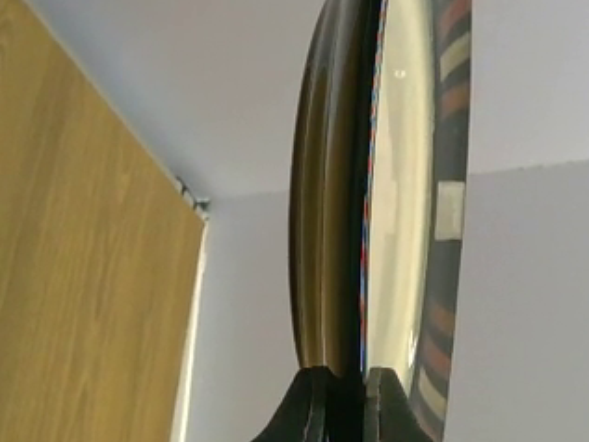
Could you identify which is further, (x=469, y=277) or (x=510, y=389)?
(x=469, y=277)

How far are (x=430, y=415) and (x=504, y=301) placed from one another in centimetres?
45.0

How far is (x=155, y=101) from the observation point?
28.06 inches

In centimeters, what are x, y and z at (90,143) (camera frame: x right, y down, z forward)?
(-16.2, -6.0, 61.4)

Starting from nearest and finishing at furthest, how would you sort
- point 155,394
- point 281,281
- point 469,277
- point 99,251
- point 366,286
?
1. point 366,286
2. point 99,251
3. point 155,394
4. point 469,277
5. point 281,281

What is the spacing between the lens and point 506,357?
2.184ft

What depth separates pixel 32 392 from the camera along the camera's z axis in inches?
20.21

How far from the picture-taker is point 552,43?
0.603 meters

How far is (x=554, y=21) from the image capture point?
0.581 metres

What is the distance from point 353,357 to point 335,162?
3.3cm

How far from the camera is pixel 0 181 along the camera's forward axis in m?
0.509

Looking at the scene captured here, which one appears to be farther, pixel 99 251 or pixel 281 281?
pixel 281 281

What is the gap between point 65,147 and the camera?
0.583 meters

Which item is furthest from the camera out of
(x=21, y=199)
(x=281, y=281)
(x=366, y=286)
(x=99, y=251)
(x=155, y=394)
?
(x=281, y=281)

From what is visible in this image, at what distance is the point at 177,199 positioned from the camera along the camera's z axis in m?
0.752

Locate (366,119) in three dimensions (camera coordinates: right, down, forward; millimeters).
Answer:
(12, -16, 121)

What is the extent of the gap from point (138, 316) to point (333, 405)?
56.0 centimetres

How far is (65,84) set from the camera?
590 mm

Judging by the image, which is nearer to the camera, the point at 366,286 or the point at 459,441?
the point at 366,286

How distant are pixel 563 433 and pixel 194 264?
404 mm

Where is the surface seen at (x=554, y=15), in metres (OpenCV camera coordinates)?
(0.208, -0.164, 0.577)

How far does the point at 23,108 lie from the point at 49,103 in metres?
0.033

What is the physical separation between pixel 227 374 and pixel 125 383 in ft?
0.468
